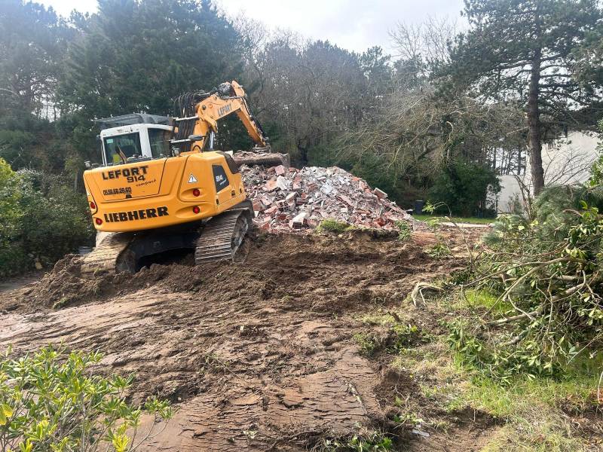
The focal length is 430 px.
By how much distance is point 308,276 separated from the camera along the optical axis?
5.92m

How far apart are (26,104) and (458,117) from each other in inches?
894

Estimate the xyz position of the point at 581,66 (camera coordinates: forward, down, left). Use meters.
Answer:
(12.20, -4.56, -8.01)

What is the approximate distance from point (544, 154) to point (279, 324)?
805 inches

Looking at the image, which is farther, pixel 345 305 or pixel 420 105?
pixel 420 105

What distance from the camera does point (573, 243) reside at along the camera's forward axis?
3.40 meters

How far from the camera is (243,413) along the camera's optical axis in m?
2.60

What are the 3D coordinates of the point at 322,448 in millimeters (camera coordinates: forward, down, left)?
(2379, 1243, -116)

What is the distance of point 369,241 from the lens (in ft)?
27.9

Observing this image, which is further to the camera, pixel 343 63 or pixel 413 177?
pixel 343 63

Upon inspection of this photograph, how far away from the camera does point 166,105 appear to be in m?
19.0

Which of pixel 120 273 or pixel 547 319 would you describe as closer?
pixel 547 319

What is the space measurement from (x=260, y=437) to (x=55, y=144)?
22.3 m

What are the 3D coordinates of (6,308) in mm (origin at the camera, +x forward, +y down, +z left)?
(5586, 1081, 3867)

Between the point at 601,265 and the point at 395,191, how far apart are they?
19413 millimetres

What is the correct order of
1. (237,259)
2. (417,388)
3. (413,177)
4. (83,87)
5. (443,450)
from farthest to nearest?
(413,177) > (83,87) > (237,259) > (417,388) > (443,450)

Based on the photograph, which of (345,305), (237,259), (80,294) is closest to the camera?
(345,305)

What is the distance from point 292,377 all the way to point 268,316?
4.22ft

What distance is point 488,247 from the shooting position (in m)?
5.41

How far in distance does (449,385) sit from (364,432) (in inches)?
38.3

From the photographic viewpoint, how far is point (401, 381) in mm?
3119

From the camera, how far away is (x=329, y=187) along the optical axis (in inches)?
502

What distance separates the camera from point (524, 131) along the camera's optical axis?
54.9 ft
